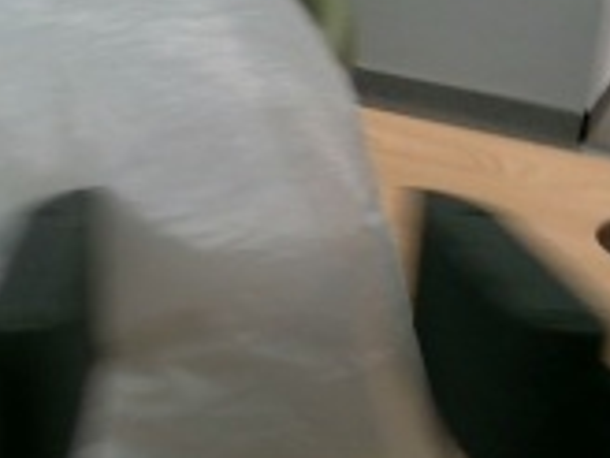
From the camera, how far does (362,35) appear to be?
202.7 centimetres

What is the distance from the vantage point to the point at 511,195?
50.4 centimetres

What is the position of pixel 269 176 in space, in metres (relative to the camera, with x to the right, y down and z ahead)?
(-0.005, -0.007, 0.104)

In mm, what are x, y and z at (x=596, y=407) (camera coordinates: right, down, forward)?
(25, 15, 75)

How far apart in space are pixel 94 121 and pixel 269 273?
30 mm

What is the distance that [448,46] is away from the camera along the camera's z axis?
194.1 centimetres

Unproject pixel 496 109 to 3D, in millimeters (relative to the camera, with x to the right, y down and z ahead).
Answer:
(431, -276, 1945)

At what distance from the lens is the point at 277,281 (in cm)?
10.0

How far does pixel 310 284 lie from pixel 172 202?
0.065 feet

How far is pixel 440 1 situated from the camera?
6.217 ft

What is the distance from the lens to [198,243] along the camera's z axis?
0.325ft

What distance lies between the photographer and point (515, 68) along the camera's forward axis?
1894 mm

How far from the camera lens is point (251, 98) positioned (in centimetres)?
10.9

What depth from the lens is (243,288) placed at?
10.0 cm
